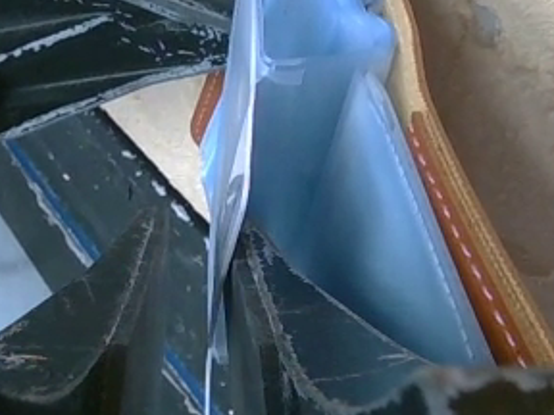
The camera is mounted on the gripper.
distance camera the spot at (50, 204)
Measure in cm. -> 33
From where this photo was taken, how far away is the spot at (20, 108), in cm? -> 20
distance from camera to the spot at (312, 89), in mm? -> 134
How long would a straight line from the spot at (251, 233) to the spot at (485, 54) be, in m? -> 0.06
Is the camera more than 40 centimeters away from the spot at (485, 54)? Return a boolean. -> False
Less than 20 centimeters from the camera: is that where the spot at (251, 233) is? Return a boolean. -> True
